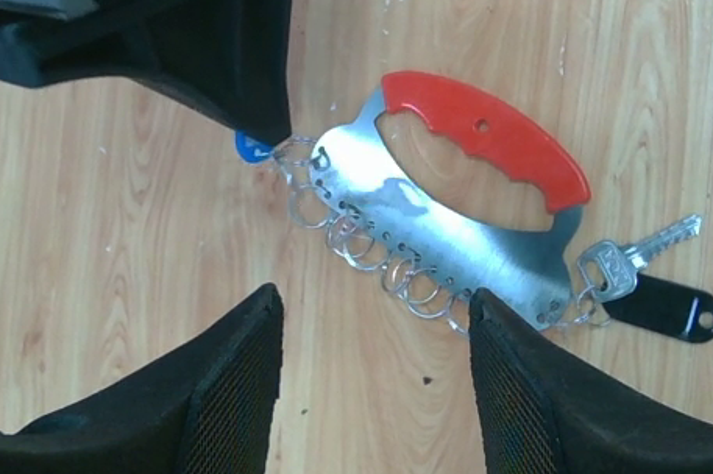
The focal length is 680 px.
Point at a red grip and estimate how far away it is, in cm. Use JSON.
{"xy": [465, 114], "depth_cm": 32.2}
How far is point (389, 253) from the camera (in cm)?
33.9
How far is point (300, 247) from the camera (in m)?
0.364
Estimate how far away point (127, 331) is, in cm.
42.1
